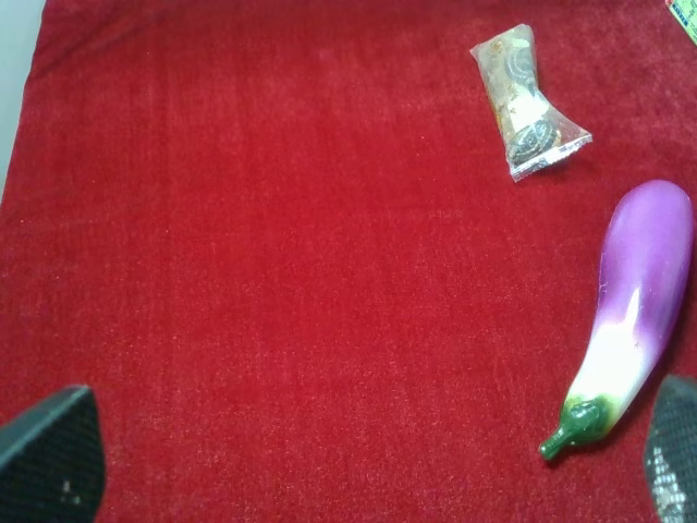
Query: Figure out whether the eggplant seen at <631, 317> or the snack packet seen at <528, 102> is nearer the camera. Format: JSON
Result: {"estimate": "eggplant"}
Query: How far is the snack packet seen at <528, 102> to the red cloth seen at <272, 272> in mm? Format: JSON
Result: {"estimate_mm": 214}
Query: What's the distance to the red cloth seen at <272, 272> from the camera position in mm? Format: JSON
Result: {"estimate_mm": 434}
